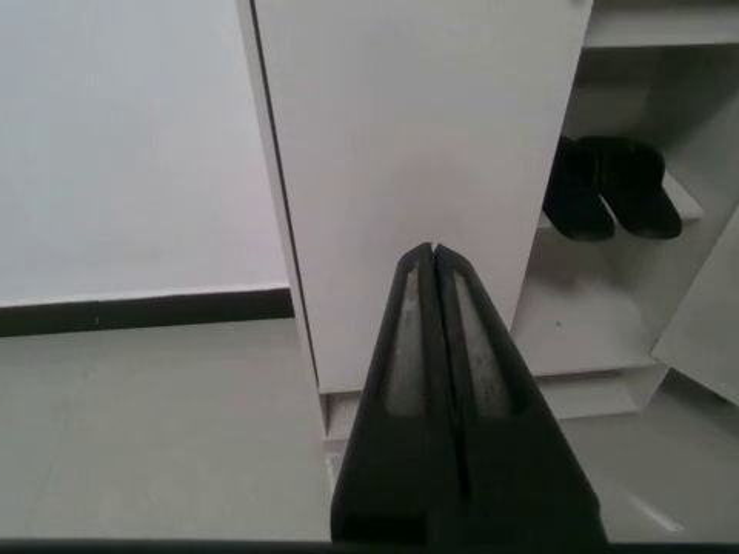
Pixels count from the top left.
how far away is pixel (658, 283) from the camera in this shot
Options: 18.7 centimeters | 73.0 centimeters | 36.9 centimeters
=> 73.0 centimeters
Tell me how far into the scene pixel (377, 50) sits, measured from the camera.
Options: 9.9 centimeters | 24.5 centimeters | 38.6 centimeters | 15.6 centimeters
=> 38.6 centimeters
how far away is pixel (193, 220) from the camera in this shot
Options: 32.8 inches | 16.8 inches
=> 32.8 inches
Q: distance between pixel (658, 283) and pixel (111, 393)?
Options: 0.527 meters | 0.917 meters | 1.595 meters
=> 0.917 meters
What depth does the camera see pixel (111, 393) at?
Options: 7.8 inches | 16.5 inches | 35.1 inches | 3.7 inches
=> 35.1 inches
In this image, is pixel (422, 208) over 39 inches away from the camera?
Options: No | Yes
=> No
